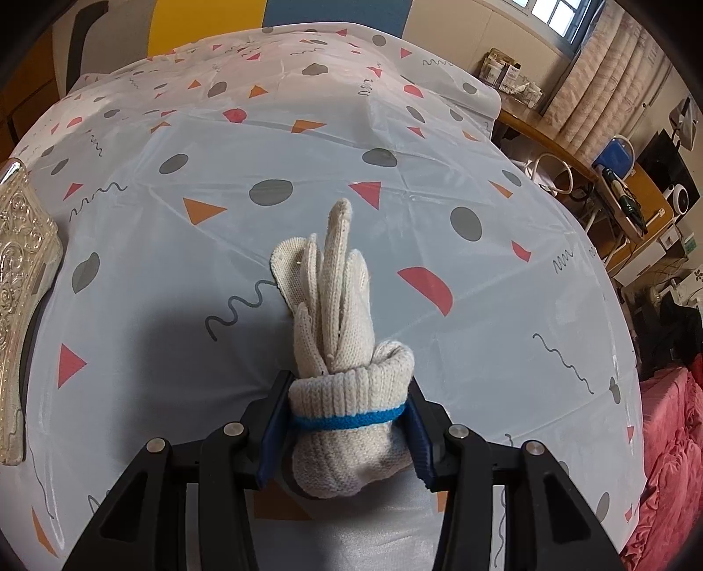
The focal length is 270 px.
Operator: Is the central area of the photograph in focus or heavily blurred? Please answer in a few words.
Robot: Reasonably in focus.
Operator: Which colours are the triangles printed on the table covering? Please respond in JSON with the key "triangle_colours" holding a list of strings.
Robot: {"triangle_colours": ["red", "orange"]}
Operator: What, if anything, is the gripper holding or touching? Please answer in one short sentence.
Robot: The gripper is holding a folded white knitted glove with a blue band.
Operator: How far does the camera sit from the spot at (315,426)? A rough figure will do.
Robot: 89 mm
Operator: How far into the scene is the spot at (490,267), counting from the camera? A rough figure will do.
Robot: 181 mm
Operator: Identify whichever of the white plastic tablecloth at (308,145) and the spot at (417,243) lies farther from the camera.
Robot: The white plastic tablecloth at (308,145)
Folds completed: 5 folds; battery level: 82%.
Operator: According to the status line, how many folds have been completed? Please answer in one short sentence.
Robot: The status line states that 5 folds have been completed.
